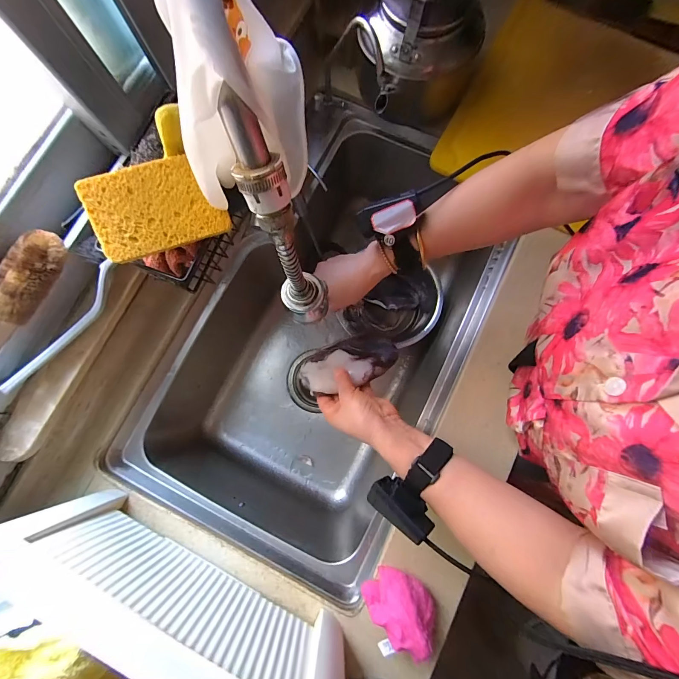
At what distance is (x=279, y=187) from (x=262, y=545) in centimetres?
48.4

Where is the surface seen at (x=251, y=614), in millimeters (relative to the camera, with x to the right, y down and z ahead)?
(-98, 306, 359)

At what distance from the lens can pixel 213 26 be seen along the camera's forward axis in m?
0.158

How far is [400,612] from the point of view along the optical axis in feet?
1.251

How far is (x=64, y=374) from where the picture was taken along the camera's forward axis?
0.405 m

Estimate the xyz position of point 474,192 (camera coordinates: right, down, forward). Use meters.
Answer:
(0.133, -0.145, 0.319)

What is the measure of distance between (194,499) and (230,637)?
213 millimetres

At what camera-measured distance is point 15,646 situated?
0.859 feet

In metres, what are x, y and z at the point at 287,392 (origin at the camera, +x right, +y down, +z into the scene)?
(-0.117, 0.119, 0.721)

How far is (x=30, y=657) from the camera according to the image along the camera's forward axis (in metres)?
0.262

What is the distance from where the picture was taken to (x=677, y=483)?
0.594 feet

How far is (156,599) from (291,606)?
17.9 cm

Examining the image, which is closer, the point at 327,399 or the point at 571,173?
the point at 571,173

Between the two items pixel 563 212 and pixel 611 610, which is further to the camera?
pixel 563 212

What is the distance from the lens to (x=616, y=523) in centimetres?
20.5

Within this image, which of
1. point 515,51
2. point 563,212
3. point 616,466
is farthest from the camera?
point 515,51

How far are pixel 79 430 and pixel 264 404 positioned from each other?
32.5 centimetres

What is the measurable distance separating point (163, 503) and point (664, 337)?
57.4 cm

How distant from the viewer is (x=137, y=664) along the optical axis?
26.7 centimetres

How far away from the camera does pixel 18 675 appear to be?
253 millimetres

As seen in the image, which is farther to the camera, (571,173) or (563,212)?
(563,212)

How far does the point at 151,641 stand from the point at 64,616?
0.078 metres

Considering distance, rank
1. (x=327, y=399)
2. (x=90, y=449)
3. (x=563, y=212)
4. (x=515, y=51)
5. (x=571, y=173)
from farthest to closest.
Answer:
(x=515, y=51) → (x=90, y=449) → (x=327, y=399) → (x=563, y=212) → (x=571, y=173)
